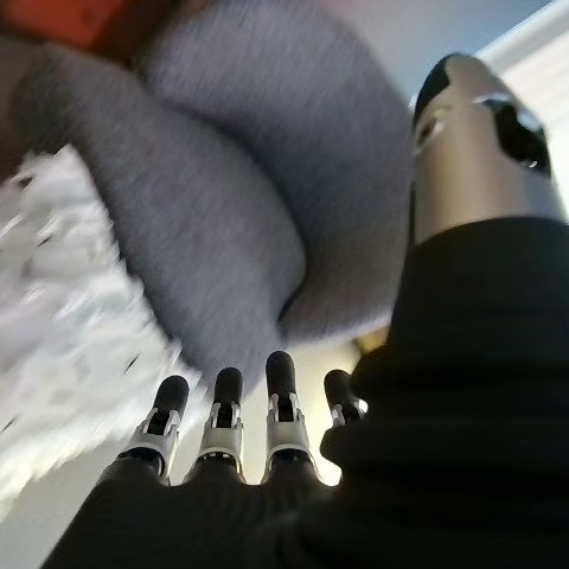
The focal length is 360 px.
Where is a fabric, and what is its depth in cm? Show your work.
Location: (204, 225)
Edges: (71, 51), (280, 344)
Span in pixels = √((280 − 71)² + (344 − 51)²) = 360 px
Actual span ≈ 59.9 cm
Depth = focal length × actual span / span in pixels = 360 × 59.9 / 360 = 59.9 cm
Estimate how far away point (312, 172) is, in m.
1.01
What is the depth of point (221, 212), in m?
0.70
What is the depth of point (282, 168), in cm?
103.0
